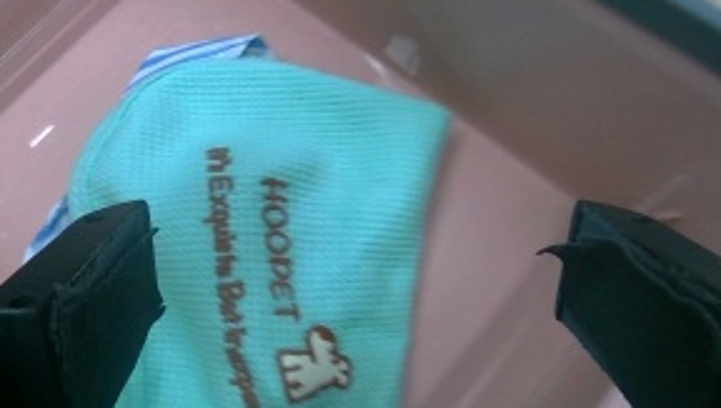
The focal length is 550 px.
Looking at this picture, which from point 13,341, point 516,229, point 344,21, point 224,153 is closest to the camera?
point 13,341

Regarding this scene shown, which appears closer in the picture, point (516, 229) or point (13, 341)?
point (13, 341)

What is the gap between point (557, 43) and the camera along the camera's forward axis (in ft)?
0.51

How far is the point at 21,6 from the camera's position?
22.1cm

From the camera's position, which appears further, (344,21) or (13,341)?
(344,21)

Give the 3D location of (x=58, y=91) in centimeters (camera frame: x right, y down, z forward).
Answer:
(-12.6, -4.7, 22.0)

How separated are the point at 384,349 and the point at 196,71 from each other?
0.11 metres

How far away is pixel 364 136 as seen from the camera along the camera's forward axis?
7.17 inches

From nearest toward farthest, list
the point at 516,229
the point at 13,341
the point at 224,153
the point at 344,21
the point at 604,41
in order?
the point at 13,341 < the point at 604,41 < the point at 224,153 < the point at 516,229 < the point at 344,21

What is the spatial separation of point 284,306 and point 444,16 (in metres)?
0.11

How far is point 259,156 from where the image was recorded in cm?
17.2

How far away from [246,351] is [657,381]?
10.5cm

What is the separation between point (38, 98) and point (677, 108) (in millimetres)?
227

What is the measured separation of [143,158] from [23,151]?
0.271ft

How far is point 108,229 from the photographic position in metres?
0.09

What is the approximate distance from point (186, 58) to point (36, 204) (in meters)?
0.09

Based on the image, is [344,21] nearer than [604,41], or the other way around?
[604,41]

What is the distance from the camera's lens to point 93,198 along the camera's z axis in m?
0.17

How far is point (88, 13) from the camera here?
23.0cm

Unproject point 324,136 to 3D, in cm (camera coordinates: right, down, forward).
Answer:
(-1.2, -2.2, 18.0)

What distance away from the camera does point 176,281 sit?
6.21 inches

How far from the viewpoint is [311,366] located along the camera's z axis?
156 mm

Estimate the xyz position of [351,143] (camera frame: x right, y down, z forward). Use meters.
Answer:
(-0.003, -0.020, 0.181)
